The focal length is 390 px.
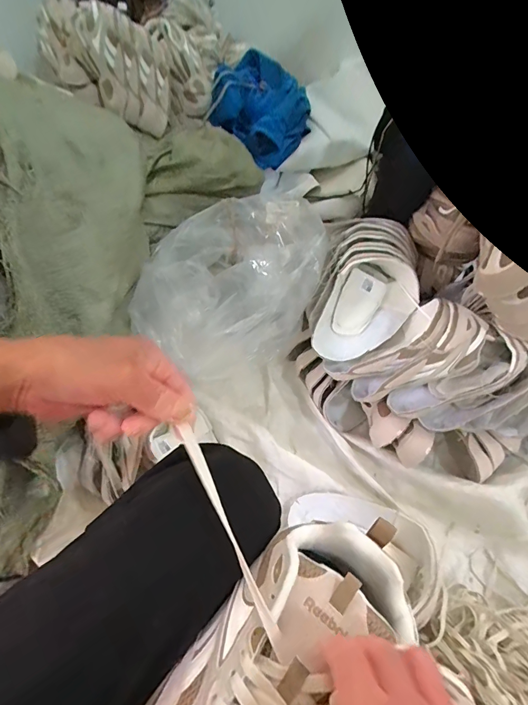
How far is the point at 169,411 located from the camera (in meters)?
0.256

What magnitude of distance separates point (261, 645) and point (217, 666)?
0.105ft

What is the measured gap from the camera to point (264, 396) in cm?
78.2

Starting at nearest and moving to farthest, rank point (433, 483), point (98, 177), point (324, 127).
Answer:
1. point (98, 177)
2. point (433, 483)
3. point (324, 127)

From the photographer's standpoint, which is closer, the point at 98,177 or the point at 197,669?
the point at 197,669

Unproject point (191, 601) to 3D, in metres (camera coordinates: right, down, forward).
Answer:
(-0.051, 0.176, 0.274)

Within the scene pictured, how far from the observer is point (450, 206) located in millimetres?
691

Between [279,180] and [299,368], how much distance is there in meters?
0.779

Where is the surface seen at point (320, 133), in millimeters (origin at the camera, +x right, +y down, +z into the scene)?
(172, -669, 1187)

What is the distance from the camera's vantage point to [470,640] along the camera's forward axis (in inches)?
20.87

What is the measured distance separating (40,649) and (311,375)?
584 millimetres

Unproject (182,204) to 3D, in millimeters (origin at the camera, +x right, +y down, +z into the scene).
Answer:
(-200, -362, 953)

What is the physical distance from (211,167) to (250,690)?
95.8 cm

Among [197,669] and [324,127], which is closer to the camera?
[197,669]

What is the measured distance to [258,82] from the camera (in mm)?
1224

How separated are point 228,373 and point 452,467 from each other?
1.502ft

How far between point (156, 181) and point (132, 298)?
34.4 centimetres

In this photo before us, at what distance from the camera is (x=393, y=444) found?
65.9cm

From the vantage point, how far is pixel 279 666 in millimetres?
235

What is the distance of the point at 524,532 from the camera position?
2.008 ft

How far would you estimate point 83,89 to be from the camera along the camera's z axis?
0.999 meters

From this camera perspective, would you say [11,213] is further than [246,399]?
No

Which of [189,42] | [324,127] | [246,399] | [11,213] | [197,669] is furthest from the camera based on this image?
[324,127]
